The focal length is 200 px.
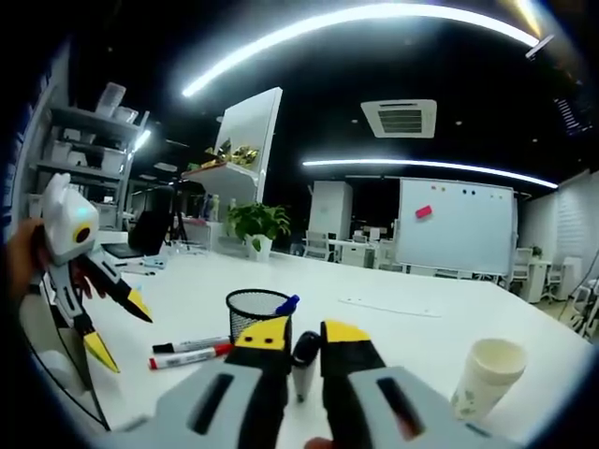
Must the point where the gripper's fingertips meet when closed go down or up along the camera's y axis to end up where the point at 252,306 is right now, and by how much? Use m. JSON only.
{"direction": "down", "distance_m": 0.060}

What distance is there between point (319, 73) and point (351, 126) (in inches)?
47.43

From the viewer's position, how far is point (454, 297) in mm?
531

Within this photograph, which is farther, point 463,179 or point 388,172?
point 388,172

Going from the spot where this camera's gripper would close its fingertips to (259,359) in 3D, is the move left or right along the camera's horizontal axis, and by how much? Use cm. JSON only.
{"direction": "left", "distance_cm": 3.0}

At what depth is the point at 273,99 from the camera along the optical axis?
1348 millimetres

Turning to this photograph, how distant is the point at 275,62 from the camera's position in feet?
5.44

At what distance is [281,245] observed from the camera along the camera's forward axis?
515.7 centimetres

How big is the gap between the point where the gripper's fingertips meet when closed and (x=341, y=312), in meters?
0.36

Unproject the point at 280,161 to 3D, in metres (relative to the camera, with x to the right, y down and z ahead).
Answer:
(-0.675, -1.554, 4.606)

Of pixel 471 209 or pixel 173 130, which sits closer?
pixel 471 209

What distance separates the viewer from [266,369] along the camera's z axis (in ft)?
0.18

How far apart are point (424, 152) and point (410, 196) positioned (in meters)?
2.69

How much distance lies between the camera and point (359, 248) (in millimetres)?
3092

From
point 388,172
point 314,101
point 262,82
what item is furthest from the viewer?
point 388,172

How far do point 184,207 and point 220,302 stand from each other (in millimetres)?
6095

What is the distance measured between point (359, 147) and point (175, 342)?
12.731 feet

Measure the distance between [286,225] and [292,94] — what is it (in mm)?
2096

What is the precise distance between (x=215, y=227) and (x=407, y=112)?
2.41 m

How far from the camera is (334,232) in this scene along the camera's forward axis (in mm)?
5642

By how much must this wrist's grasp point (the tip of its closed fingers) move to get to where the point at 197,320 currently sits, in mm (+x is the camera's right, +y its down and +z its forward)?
(-218, 124, 170)

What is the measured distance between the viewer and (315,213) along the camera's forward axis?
19.473 ft

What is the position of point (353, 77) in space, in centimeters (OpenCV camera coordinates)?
(52.0, -170.0, 175.4)

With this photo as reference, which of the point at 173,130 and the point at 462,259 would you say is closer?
the point at 462,259

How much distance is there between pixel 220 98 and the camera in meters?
2.33

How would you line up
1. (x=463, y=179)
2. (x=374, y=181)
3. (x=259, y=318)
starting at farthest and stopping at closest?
1. (x=374, y=181)
2. (x=463, y=179)
3. (x=259, y=318)

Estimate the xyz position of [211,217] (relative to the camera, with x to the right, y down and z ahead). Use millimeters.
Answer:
(-615, -48, 1145)
